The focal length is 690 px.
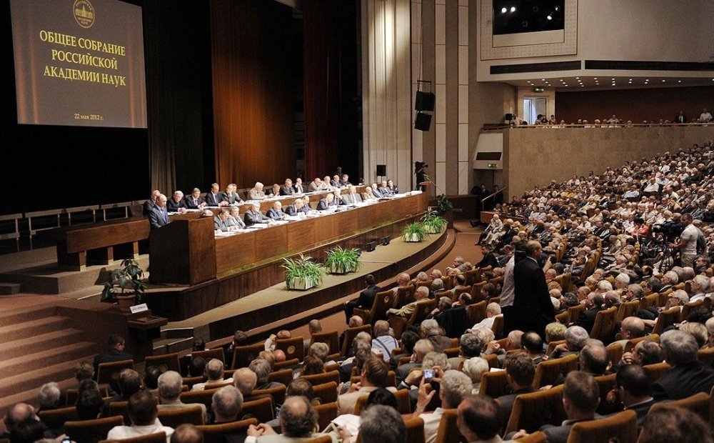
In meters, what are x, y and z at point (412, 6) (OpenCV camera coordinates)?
(1.83, -7.14, 22.73)

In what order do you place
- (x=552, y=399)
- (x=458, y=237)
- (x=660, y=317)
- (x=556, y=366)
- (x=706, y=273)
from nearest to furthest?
(x=552, y=399) < (x=556, y=366) < (x=660, y=317) < (x=706, y=273) < (x=458, y=237)

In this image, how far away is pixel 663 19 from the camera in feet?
75.9

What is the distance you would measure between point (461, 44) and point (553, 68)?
3286 millimetres

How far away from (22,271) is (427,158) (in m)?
16.5

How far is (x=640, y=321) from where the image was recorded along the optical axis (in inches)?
200

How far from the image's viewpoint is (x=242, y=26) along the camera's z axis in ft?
59.1

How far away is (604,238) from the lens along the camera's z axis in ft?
39.7

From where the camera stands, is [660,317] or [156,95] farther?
[156,95]

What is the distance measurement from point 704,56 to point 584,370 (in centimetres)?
2303

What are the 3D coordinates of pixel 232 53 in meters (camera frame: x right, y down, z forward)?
(-3.20, -4.31, 17.59)

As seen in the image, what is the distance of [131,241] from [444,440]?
26.0 feet

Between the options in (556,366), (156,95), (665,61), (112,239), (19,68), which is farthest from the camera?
(665,61)

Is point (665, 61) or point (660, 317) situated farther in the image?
point (665, 61)

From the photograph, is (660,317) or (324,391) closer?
(324,391)

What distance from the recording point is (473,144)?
24.6 metres

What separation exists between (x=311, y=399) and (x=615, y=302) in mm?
3823

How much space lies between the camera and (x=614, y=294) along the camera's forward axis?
658 cm

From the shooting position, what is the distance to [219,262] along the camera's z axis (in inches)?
372

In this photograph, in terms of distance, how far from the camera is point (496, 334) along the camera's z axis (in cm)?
639

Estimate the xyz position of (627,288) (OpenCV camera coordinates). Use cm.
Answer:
(280, 69, 709)

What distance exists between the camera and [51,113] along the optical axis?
39.2 feet

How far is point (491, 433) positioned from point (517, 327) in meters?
3.29
